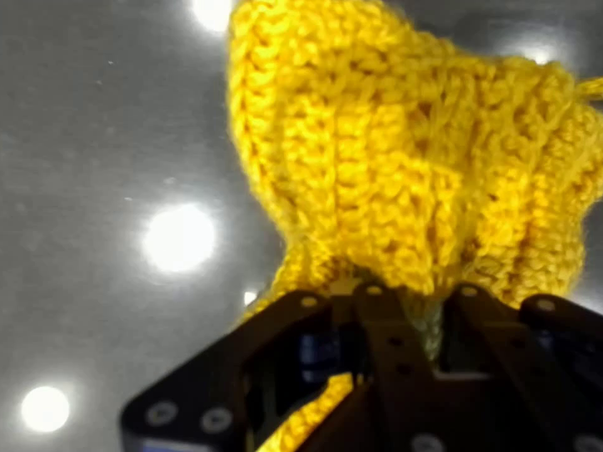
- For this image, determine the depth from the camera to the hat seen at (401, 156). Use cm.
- 13.4 cm
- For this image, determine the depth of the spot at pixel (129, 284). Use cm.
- 20.4 cm
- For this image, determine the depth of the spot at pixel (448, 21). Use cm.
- 18.3 cm
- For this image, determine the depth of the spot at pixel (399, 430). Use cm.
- 7.1 cm
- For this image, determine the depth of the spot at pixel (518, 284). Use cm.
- 14.8 cm
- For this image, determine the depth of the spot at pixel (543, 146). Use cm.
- 14.7 cm
